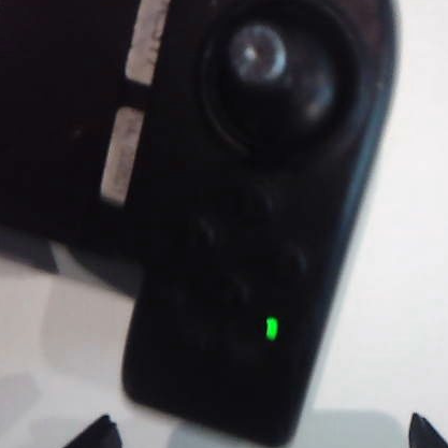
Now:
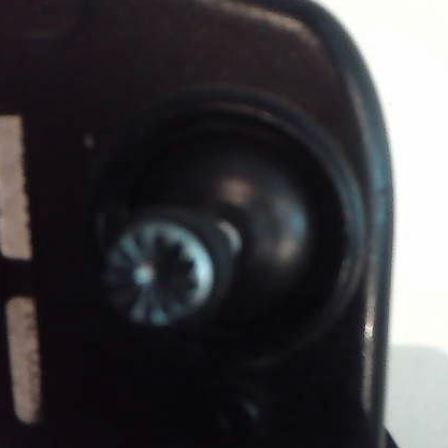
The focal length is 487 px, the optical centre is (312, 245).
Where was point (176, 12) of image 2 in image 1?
out of view
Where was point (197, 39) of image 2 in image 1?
out of view
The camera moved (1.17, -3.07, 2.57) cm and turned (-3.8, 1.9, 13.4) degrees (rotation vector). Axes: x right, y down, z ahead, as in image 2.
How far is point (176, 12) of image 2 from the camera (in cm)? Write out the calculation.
Same point in image 1: out of view, so can't triangulate
Estimated depth ≈ 5.6 cm
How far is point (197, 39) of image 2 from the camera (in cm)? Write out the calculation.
Same point in image 1: out of view, so can't triangulate
Estimated depth ≈ 5.6 cm
